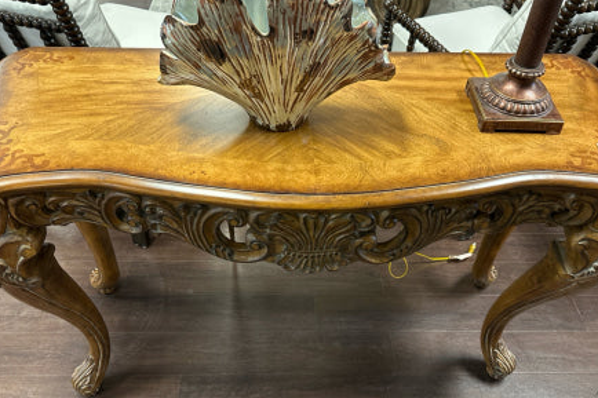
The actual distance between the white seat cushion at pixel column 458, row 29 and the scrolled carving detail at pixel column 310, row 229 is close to 1.3 m.
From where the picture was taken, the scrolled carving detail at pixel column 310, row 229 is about 1.3 m away.
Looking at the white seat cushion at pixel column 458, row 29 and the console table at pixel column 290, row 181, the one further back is the white seat cushion.
